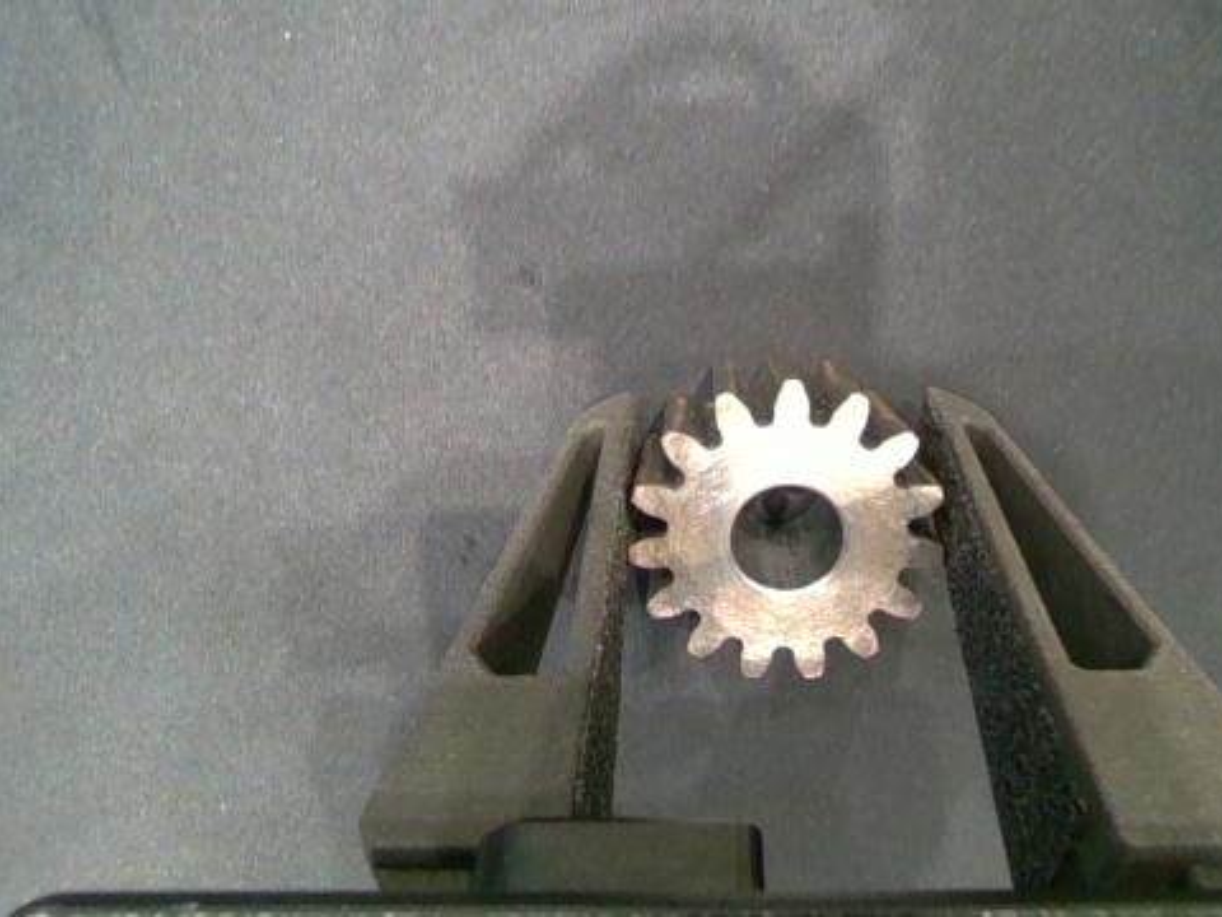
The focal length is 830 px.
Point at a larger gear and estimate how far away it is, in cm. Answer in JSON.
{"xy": [785, 462], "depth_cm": 10.4}
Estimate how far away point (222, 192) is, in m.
0.118
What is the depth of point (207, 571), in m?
0.137
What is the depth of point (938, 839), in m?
0.152
